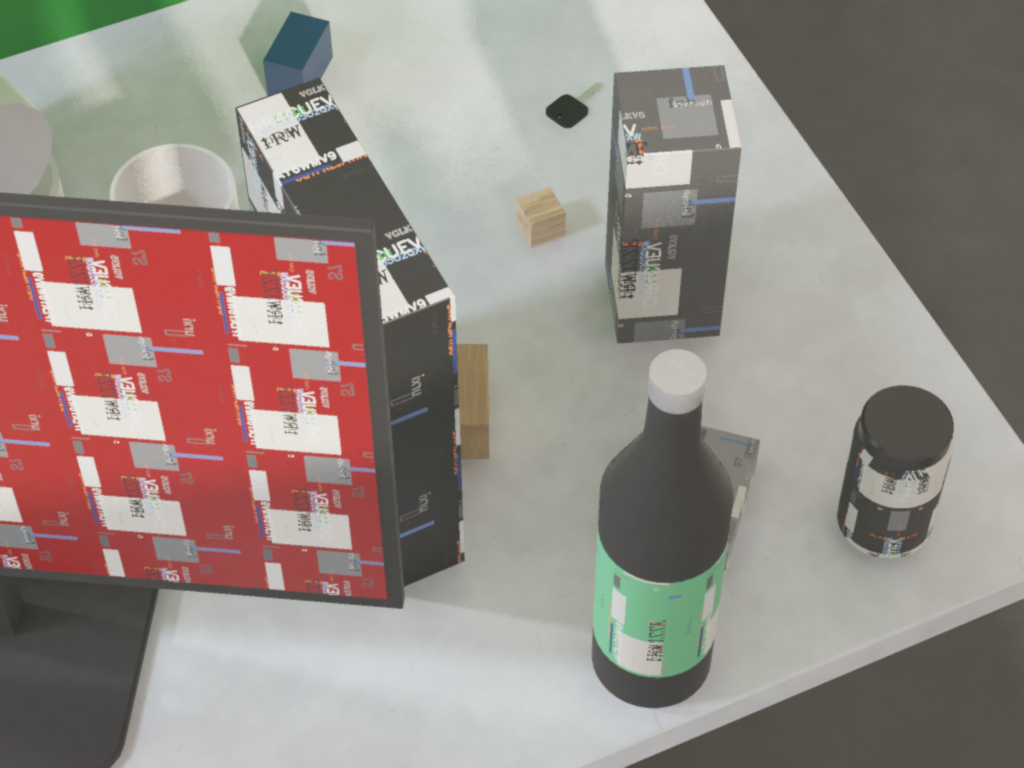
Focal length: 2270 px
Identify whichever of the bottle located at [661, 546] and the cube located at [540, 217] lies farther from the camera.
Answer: The more distant is the cube.
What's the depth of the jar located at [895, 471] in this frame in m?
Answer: The jar located at [895, 471] sits about 1.40 meters away.
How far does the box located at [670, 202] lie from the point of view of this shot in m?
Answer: Its depth is about 1.46 meters.
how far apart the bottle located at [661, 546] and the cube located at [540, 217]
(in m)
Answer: Somewhere around 0.41 meters.
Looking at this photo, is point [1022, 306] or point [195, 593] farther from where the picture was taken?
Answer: Point [1022, 306], it's more distant.
